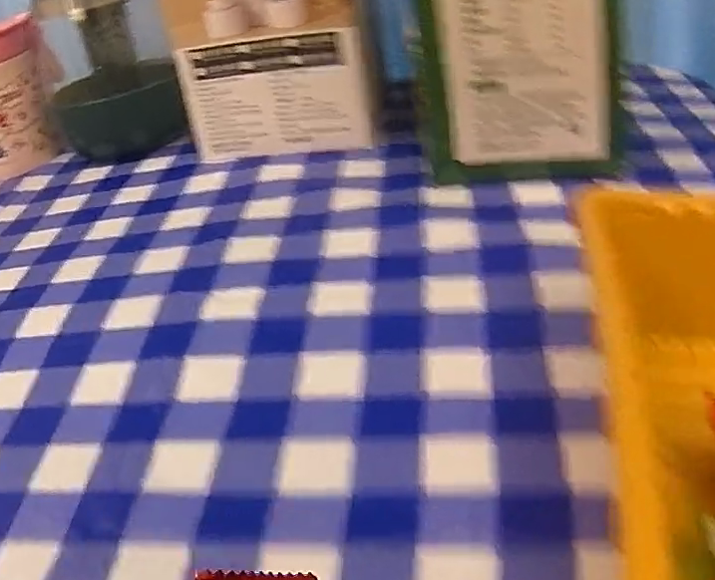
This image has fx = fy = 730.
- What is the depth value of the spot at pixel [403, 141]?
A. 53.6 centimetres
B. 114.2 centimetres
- A
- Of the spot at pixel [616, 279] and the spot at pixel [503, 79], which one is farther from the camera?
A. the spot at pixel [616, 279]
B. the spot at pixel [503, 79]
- B
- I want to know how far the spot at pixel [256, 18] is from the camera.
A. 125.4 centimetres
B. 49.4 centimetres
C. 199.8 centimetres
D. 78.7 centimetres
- B
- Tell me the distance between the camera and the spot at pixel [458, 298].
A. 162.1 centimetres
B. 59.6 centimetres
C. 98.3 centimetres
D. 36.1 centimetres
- D
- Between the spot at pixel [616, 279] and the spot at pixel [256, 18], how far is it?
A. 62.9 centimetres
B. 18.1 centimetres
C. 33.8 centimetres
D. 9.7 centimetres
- C
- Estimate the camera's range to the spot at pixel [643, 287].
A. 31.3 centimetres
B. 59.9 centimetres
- A
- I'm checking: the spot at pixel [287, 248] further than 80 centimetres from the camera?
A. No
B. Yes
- A
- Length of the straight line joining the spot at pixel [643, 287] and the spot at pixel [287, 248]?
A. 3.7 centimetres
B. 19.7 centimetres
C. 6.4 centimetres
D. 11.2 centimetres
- B
